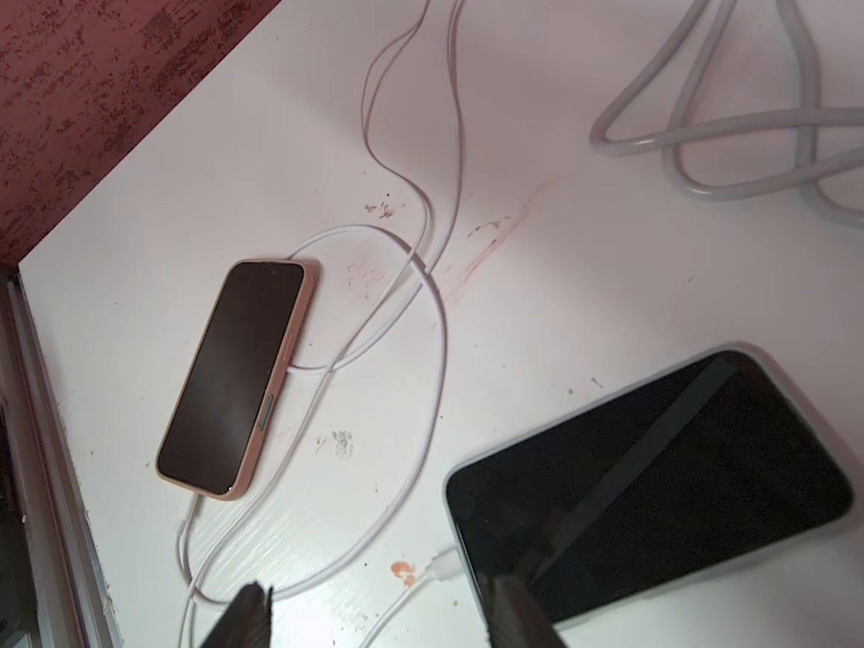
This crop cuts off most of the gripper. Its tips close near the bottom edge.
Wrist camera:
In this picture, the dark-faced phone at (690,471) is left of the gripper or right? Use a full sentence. The dark-faced phone at (690,471) is positioned to the gripper's right.
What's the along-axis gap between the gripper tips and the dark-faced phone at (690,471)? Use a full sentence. Depth-wise, along the approach, the dark-faced phone at (690,471) lies in front of the fingers by 10.0 centimetres.
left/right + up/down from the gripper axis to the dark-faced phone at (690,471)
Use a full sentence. Aligning the claw with the dark-faced phone at (690,471) in the gripper's frame takes 13.0 centimetres to the right and 5.7 centimetres down.
